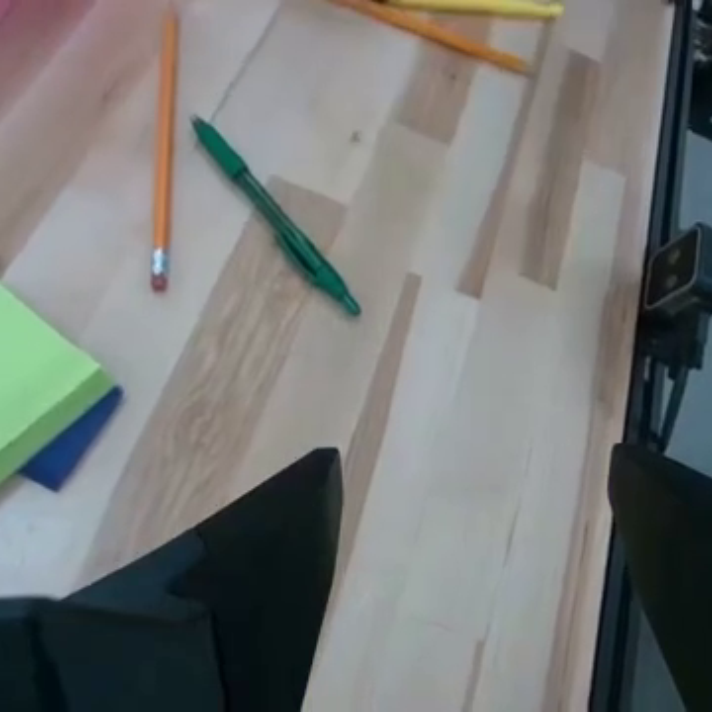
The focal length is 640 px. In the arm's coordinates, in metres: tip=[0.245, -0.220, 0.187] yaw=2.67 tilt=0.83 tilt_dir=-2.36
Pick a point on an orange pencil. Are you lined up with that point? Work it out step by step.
Orange pencil: at (167, 58)
Going straight down, the gripper lands at: (295, 584)
Gap right in the image ≈ -0.097 m
Gap up in the image ≈ 0.284 m
Image right, in the arm's axes = (cos(yaw), sin(yaw)) = (cos(2.67), sin(2.67)) = (-0.891, 0.454)
Image up, in the arm's axes = (-sin(yaw), cos(yaw)) = (-0.454, -0.891)
Move = gap right · image right + gap up · image up = -0.097 · (-0.891, 0.454) + 0.284 · (-0.454, -0.891) = (-0.043, -0.297) m
Goal = tip + move = (0.245, -0.220) + (-0.043, -0.297) = (0.202, -0.517) m
Distance to move = √((-0.043)² + (-0.297)²) = 0.300 m
Lined up (within 0.02 m)? 0.300 ≥ 0.02, so no
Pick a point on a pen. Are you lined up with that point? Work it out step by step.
Pen: at (295, 244)
Going straight down, the gripper lands at: (295, 584)
Gap right in the image ≈ -0.014 m
Gap up in the image ≈ 0.170 m
Image right, in the arm's axes = (cos(yaw), sin(yaw)) = (cos(2.67), sin(2.67)) = (-0.891, 0.454)
Image up, in the arm's axes = (-sin(yaw), cos(yaw)) = (-0.454, -0.891)
Move = gap right · image right + gap up · image up = -0.014 · (-0.891, 0.454) + 0.170 · (-0.454, -0.891) = (-0.065, -0.158) m
Goal = tip + move = (0.245, -0.220) + (-0.065, -0.158) = (0.180, -0.378) m
Distance to move = √((-0.065)² + (-0.158)²) = 0.171 m
Lined up (within 0.02 m)? 0.171 ≥ 0.02, so no
